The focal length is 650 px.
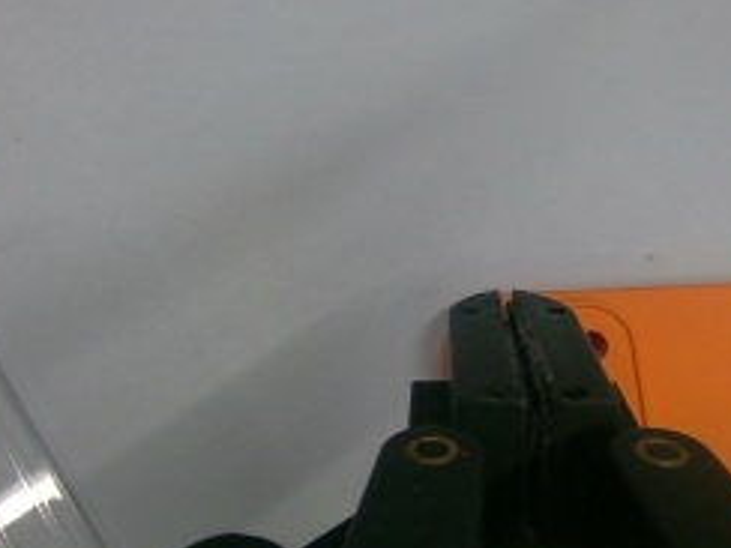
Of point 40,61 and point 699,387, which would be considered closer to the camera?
point 699,387

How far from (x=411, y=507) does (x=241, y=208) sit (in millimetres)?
137

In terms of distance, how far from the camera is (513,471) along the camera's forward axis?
7.9 cm

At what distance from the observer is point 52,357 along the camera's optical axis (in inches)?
6.88

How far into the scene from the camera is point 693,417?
0.146m

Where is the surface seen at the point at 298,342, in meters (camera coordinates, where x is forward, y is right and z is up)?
(0.172, -0.017, -0.018)

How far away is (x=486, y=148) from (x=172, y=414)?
113 mm

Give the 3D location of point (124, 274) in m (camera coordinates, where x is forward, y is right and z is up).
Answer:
(0.182, -0.063, 0.000)

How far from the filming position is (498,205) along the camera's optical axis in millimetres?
183

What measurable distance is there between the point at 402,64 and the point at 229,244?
7.6 centimetres

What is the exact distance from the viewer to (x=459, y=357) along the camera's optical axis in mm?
92

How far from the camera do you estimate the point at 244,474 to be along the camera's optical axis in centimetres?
16.1

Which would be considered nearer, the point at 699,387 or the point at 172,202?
the point at 699,387

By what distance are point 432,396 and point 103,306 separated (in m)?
0.116

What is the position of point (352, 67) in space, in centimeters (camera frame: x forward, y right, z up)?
(20.2, -0.3, 6.2)

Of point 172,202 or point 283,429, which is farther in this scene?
point 172,202

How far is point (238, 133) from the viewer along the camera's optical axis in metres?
0.196

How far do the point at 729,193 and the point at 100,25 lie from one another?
0.642ft

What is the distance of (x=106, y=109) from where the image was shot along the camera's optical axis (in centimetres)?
20.1

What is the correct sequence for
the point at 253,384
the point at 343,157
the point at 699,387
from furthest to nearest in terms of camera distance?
1. the point at 343,157
2. the point at 253,384
3. the point at 699,387

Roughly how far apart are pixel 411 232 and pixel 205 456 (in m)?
0.079

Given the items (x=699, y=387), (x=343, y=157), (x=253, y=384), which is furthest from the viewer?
(x=343, y=157)

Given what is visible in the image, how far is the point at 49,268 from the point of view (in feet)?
0.602
